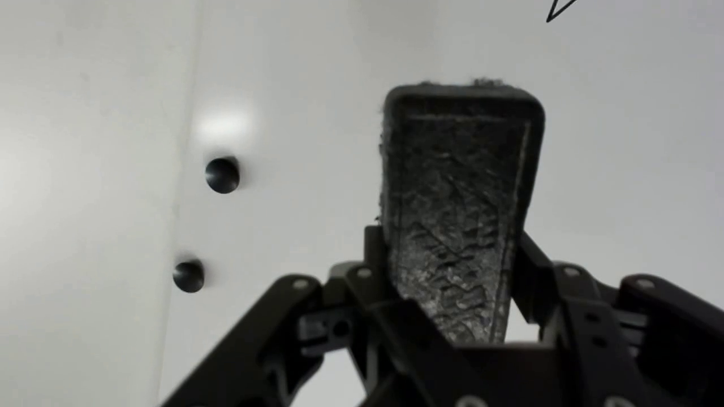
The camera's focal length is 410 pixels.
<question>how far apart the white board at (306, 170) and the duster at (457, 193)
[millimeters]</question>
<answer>~226 mm</answer>
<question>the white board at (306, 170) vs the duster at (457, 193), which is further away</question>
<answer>The white board</answer>
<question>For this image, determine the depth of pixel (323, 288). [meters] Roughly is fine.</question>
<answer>~0.12 m</answer>
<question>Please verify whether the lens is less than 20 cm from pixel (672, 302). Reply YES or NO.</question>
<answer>YES</answer>
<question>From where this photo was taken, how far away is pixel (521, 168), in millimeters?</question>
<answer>~128 mm</answer>
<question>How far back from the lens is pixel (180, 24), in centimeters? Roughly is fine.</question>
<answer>~33 cm</answer>
